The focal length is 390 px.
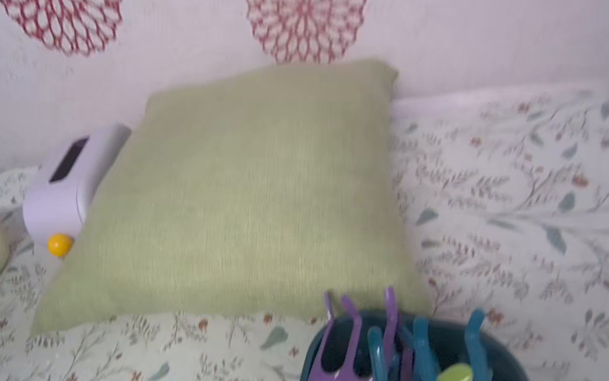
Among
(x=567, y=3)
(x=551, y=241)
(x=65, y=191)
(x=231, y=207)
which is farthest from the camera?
(x=567, y=3)

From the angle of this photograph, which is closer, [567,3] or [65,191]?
[65,191]

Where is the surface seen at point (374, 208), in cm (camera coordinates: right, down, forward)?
(6.6, 1.7, 38.5)

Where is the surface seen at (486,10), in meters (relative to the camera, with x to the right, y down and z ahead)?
(0.244, -0.226, 0.569)

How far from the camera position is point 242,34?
614mm

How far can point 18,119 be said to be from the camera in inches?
28.84

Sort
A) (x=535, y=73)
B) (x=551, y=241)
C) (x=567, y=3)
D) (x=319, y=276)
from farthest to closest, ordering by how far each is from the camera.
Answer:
(x=535, y=73) > (x=567, y=3) > (x=551, y=241) > (x=319, y=276)

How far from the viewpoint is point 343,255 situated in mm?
349

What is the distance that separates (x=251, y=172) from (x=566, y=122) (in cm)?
43.4

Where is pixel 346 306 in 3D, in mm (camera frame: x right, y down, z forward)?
(35, 96, 341)

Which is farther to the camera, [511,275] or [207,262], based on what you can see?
[511,275]

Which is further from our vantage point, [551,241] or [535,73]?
[535,73]

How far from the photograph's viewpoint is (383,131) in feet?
1.58

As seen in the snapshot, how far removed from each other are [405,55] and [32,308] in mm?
638

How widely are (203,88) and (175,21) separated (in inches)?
5.02

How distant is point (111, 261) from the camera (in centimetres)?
38.7

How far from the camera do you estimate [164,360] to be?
1.369ft

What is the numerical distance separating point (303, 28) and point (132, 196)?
0.35 meters

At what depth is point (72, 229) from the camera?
0.51 m

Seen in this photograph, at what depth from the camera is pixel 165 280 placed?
1.210ft

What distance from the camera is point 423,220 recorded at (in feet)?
1.59

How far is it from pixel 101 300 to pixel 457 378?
342 millimetres

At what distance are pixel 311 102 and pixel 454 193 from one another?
0.21m
